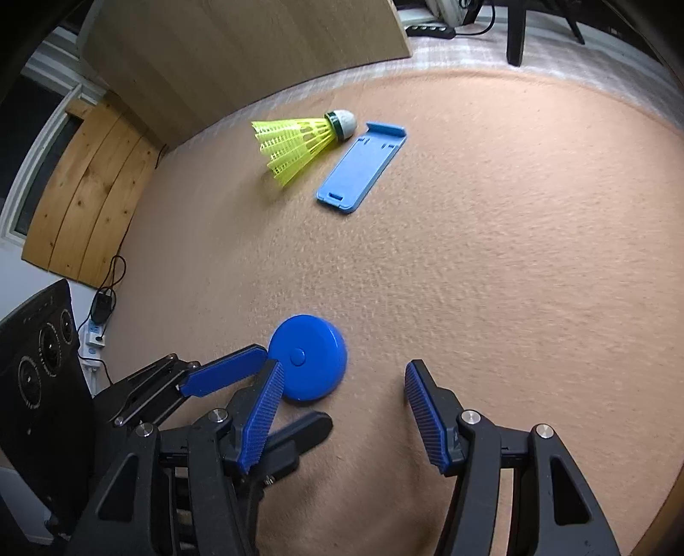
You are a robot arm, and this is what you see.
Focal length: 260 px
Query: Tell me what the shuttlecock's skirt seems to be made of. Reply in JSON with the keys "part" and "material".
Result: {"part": "shuttlecock skirt", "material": "plastic"}
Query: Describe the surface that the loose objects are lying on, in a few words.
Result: A tan, slightly textured tabletop or covering
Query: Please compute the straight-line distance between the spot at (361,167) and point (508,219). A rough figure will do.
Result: roughly 11 cm
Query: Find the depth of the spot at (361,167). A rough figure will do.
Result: Depth: 17 cm.
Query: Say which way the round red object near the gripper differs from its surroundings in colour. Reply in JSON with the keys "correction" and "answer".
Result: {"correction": "The round object near the gripper is blue, not red.", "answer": "Its blue colour stands out against the tan surface."}
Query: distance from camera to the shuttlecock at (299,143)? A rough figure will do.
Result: Maybe 17 cm.
